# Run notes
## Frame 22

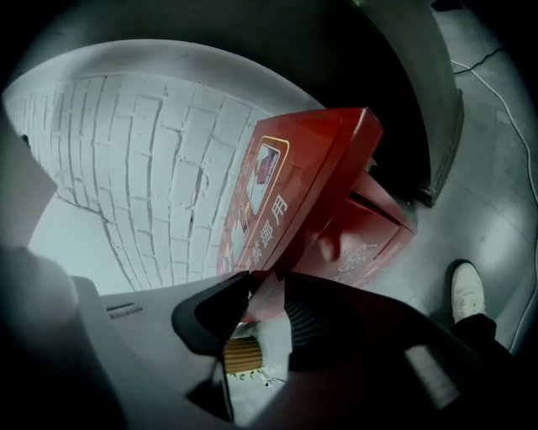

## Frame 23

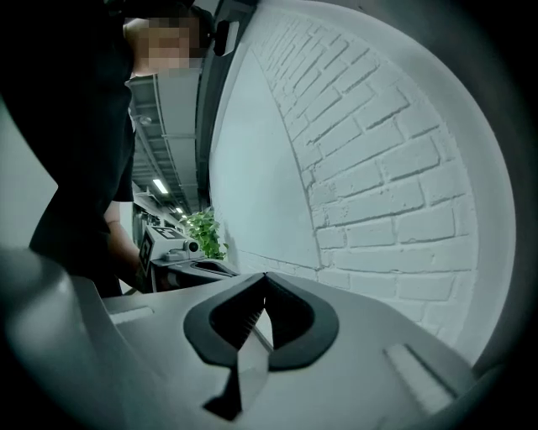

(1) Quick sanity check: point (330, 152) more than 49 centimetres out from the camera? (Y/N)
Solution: N
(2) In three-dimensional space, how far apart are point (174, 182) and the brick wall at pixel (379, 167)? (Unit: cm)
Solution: 457.5 centimetres
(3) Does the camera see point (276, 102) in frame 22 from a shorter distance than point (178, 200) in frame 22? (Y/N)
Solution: Y
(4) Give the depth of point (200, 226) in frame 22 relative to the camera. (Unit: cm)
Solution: 35.1 centimetres
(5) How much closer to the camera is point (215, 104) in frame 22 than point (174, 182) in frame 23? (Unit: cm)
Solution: 319.5 centimetres
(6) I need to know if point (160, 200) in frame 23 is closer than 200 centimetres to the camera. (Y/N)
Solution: N
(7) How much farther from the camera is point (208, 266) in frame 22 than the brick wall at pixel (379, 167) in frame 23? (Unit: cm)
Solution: 25.2 centimetres
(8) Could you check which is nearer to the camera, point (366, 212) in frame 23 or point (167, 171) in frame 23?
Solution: Point (366, 212) in frame 23
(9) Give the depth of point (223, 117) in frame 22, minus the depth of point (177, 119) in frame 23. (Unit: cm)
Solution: -115.7 centimetres
